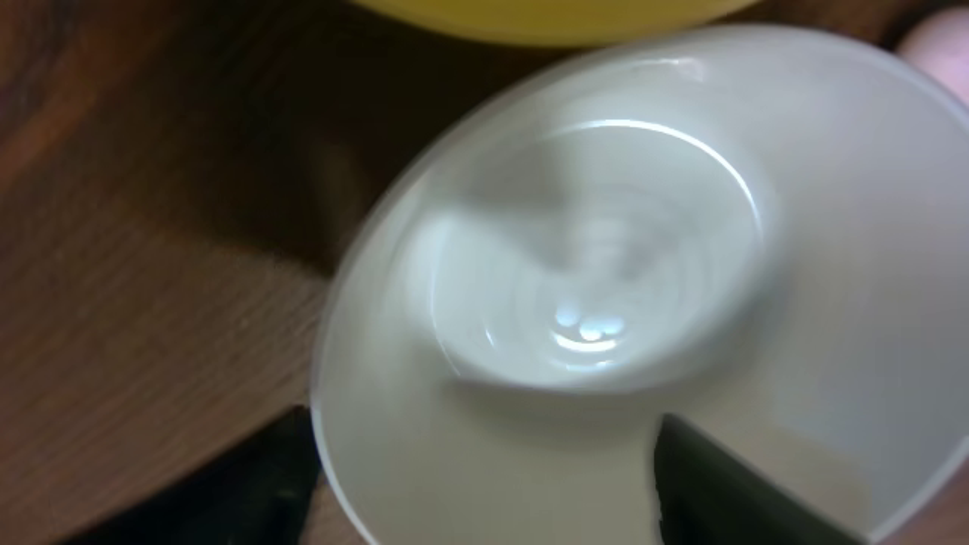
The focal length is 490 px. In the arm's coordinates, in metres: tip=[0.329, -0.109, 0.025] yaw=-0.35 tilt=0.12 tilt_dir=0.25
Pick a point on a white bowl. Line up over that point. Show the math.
White bowl: at (465, 464)
Going straight down, the gripper lands at: (468, 366)
Gap right in the picture ≈ -0.001 m
Gap up in the picture ≈ -0.022 m
Picture right, in the arm's axes = (cos(yaw), sin(yaw)) = (cos(-0.35), sin(-0.35)) = (0.939, -0.343)
Picture up, in the arm's axes = (-sin(yaw), cos(yaw)) = (0.343, 0.939)
Move = gap right × picture right + gap up × picture up = -0.001 × (0.939, -0.343) + (-0.022) × (0.343, 0.939) = (-0.008, -0.020) m
Target = tip + move = (0.329, -0.109) + (-0.008, -0.020) = (0.321, -0.129) m
Distance to move = √((-0.008)² + (-0.020)²) = 0.022 m
Lined up before moving (within 0.02 m)? 0.022 ≥ 0.02, so no
